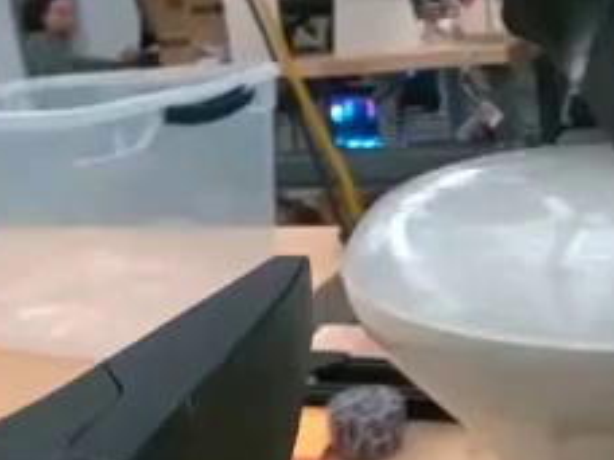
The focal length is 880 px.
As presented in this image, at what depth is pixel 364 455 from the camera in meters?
0.71

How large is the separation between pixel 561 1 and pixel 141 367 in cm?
15.3

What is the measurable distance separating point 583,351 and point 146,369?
64mm

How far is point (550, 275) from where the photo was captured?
0.13 meters

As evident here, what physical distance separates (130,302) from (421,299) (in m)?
0.88

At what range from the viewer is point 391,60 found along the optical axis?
260.2cm

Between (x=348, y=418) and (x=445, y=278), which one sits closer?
(x=445, y=278)

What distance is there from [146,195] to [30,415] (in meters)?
0.87

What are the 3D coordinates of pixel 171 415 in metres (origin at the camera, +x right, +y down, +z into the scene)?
(-0.010, 0.014, 0.070)

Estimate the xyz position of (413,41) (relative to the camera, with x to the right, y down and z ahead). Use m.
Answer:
(0.337, -0.593, 2.690)

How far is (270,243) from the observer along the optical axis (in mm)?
1151

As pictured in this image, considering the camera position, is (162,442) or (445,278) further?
(445,278)

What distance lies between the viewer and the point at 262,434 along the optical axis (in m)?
0.09

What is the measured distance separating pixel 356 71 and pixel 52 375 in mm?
1859

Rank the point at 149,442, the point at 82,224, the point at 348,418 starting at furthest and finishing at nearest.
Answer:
the point at 82,224
the point at 348,418
the point at 149,442

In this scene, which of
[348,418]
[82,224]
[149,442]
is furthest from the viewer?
[82,224]

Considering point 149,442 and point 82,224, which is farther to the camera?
point 82,224

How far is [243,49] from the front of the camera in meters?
2.65

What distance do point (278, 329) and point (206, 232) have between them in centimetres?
93.9

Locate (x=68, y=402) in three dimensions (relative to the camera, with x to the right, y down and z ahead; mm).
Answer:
(-18, 13, 73)

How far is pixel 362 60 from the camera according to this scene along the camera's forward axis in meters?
2.64

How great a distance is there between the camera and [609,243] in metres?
0.13

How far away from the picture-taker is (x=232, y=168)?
102.3 centimetres
